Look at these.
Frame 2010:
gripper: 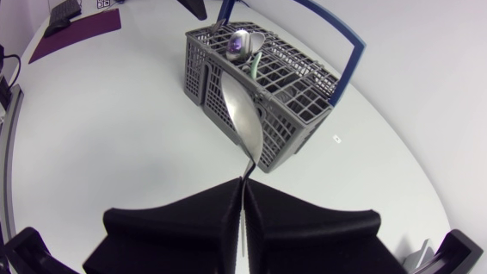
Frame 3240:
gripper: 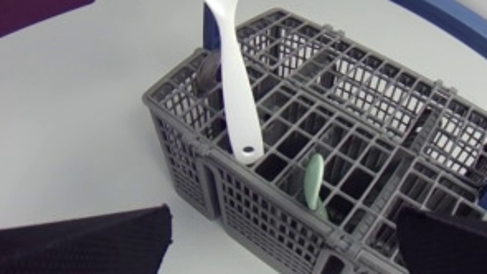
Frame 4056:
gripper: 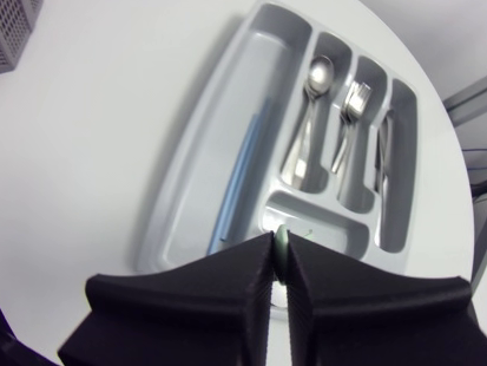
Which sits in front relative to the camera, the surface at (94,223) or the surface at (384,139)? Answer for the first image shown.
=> the surface at (94,223)
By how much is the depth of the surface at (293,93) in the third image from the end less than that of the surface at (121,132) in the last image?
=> 0.037 m
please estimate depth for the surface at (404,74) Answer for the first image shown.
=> approximately 0.396 m
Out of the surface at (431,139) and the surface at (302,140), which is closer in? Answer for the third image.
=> the surface at (302,140)
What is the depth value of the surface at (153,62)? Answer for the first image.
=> approximately 0.375 m
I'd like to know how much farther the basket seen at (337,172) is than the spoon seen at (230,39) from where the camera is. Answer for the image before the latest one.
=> approximately 0.042 m
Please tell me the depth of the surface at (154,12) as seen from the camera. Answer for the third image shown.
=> approximately 0.306 m
